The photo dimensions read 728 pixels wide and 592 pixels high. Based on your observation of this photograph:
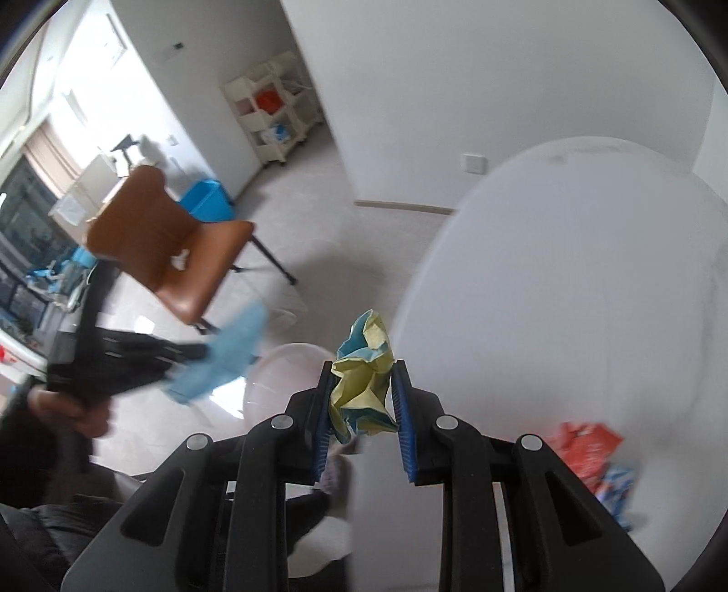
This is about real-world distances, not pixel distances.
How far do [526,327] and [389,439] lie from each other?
0.174m

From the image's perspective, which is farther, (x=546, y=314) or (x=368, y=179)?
(x=368, y=179)

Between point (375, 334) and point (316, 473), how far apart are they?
72mm

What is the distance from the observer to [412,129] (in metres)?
0.987

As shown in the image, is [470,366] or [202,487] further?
[470,366]

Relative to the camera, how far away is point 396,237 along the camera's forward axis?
1.332 metres

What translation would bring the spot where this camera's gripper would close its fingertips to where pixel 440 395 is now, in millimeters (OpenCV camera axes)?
(70, 53, 112)

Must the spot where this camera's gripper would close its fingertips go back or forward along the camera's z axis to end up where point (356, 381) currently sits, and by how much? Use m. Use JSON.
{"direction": "back", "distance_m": 0.021}

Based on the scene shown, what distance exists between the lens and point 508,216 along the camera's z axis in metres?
0.323

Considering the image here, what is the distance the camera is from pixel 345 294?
4.064ft

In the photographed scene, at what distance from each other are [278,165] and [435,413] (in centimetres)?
237.1

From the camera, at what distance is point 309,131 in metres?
2.250

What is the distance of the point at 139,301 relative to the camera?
1.708 meters

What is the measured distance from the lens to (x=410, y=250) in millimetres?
1273

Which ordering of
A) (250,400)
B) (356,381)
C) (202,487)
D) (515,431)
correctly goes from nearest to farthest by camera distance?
(202,487) < (356,381) < (515,431) < (250,400)

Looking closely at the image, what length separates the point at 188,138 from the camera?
137.9cm

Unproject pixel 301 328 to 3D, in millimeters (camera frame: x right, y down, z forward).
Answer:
(-269, 131, 1206)

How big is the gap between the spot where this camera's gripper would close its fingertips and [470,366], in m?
0.157

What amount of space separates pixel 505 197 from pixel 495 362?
0.237 meters

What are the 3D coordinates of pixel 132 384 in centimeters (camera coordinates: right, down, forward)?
(-17.1, 6.4, 14.9)

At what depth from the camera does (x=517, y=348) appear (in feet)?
0.795

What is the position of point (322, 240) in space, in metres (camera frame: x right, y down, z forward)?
(-0.210, -0.304, 1.446)

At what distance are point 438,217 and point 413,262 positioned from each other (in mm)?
310

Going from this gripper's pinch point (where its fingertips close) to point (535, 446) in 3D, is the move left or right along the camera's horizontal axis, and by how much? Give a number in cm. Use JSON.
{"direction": "right", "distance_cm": 4.7}

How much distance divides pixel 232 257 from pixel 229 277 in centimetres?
66.9

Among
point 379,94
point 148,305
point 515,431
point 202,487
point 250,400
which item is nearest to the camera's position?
point 202,487

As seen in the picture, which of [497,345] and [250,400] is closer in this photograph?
[497,345]
